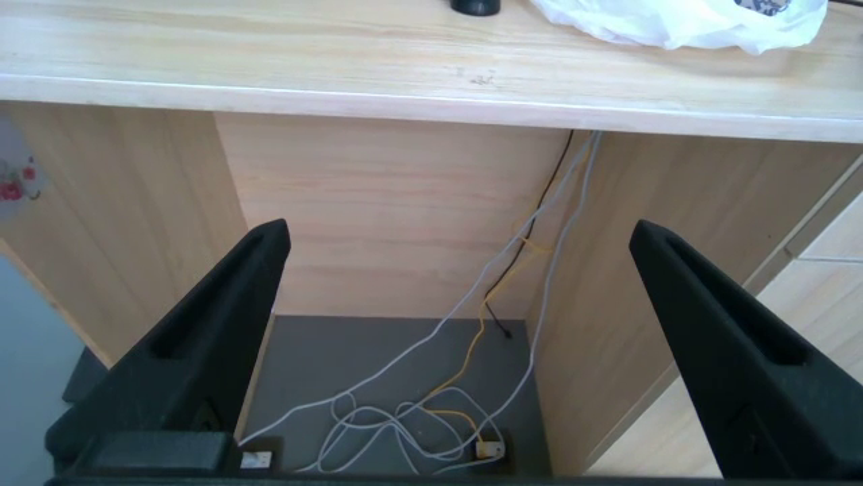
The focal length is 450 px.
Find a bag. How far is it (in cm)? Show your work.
Pixel: (759, 26)
Edges: (577, 27), (819, 27)
Span in pixels = 819 - 577 = 242 px
Real span ~ 20.4 cm
Depth = focal length * real span / span in pixels = 450 * 20.4 / 242 = 37.9 cm
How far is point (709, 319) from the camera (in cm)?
10.2
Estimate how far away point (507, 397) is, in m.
1.223
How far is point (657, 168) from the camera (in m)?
0.696
